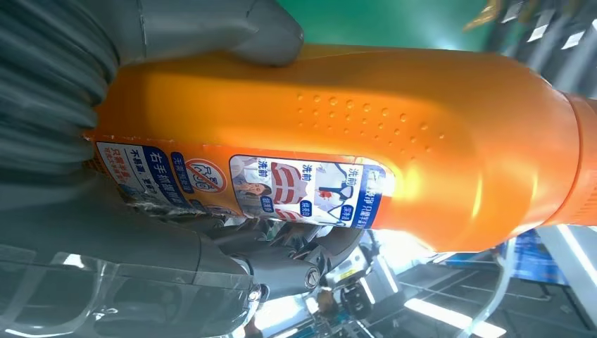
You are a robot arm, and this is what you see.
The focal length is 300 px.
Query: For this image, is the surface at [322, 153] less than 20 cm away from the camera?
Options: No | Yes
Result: Yes
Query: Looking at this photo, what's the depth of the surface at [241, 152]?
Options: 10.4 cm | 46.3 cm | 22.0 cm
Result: 10.4 cm
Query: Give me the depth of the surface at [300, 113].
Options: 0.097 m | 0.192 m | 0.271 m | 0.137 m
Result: 0.097 m
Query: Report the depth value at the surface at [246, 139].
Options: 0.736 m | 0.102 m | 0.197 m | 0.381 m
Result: 0.102 m
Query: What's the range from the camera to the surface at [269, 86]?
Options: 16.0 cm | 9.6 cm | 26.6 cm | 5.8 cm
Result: 9.6 cm
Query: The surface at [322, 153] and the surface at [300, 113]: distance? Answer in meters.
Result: 0.015 m
